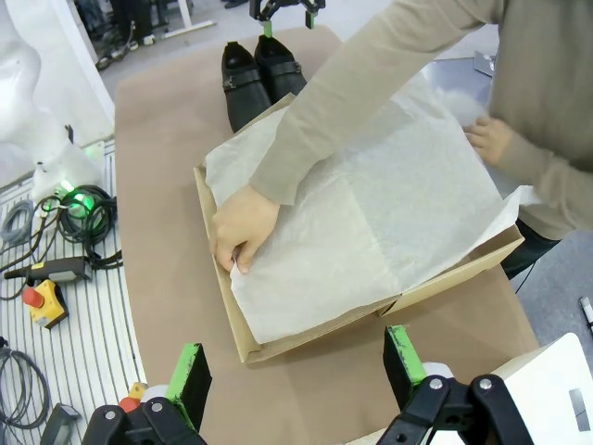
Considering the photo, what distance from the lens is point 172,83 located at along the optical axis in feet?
2.497

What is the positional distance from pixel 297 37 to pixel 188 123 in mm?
353

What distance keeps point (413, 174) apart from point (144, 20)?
2585mm

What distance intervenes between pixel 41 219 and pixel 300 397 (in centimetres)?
79.2

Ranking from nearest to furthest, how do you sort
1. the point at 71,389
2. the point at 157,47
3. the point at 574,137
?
1. the point at 574,137
2. the point at 71,389
3. the point at 157,47

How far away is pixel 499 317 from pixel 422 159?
26.4cm

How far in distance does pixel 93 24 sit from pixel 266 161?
290.2cm

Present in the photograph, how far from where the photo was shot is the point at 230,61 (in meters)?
0.710

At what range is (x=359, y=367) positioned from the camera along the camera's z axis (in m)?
0.420

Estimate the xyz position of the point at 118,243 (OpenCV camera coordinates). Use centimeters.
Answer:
(-38.5, 2.3, 68.5)

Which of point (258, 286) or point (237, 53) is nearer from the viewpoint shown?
point (258, 286)

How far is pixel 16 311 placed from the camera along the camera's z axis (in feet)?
2.106

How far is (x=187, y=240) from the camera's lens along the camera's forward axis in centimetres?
55.2

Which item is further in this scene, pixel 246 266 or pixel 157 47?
pixel 157 47

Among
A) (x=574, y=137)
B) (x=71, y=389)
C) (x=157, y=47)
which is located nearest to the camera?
(x=574, y=137)

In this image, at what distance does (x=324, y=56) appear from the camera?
2.291 ft

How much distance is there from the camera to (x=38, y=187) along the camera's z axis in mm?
681

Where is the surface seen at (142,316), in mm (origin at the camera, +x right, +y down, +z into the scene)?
(-243, 136, 505)

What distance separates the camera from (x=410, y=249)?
0.391m

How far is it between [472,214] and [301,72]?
483 millimetres

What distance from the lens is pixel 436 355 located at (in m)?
0.432

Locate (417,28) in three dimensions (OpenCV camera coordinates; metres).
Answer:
(0.158, -0.257, 0.350)

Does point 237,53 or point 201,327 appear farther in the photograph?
point 237,53
